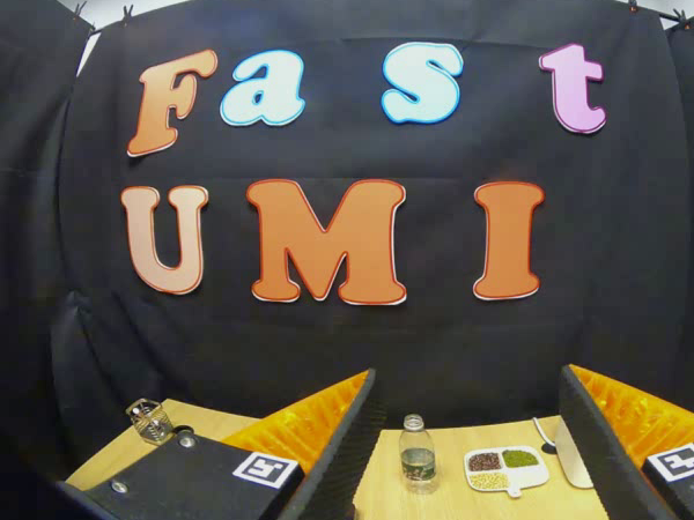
* **the spot at (492, 400) camera depth (millimeters):** 820
* **closest to lens, the spot at (460, 492) or the spot at (453, 155):** spot at (460, 492)
* **depth reading for the spot at (375, 329) (millimeters):** 837
* **the spot at (608, 57) camera range (millimeters):** 684
